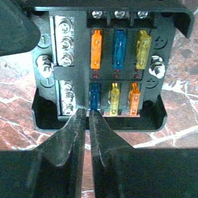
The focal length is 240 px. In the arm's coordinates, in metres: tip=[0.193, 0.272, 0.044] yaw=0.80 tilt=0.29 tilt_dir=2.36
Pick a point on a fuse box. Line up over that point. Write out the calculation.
Fuse box: pixel (102, 58)
Spot straight below the gripper: (80, 105)
Offset right in the picture ≈ 0.013 m
Offset up in the picture ≈ 0.035 m
Picture right, in the arm's axes = (cos(yaw), sin(yaw)) = (cos(0.80), sin(0.80)) = (0.697, 0.717)
Picture up, in the arm's axes = (-sin(yaw), cos(yaw)) = (-0.717, 0.697)
Move = offset right × picture right + offset up × picture up = 0.013 × (0.697, 0.717) + 0.035 × (-0.717, 0.697) = (-0.016, 0.034) m
Goal = tip + move = (0.193, 0.272) + (-0.016, 0.034) = (0.177, 0.306) m
Distance to move = √((-0.016)² + 0.034²) = 0.038 m
Lined up before the move (within 0.02 m)? 0.038 ≥ 0.02, so no
